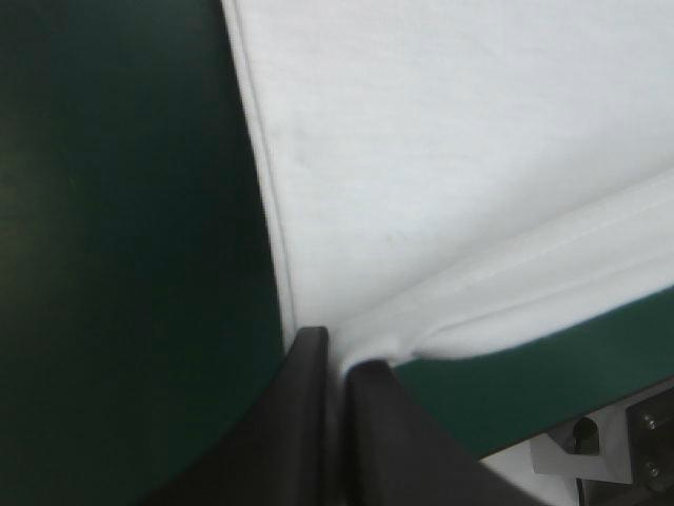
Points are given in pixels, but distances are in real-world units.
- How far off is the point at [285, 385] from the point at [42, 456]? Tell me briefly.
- Roughly 5.3 inches.
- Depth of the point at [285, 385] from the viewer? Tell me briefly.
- 3.5 inches, roughly.
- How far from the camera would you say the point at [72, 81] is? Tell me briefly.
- Approximately 5.9 inches.
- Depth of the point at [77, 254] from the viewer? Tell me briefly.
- 6.3 inches or so.
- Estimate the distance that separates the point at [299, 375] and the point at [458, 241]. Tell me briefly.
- Looks like 4.4 inches.
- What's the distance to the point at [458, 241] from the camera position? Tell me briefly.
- About 7.5 inches from the camera.
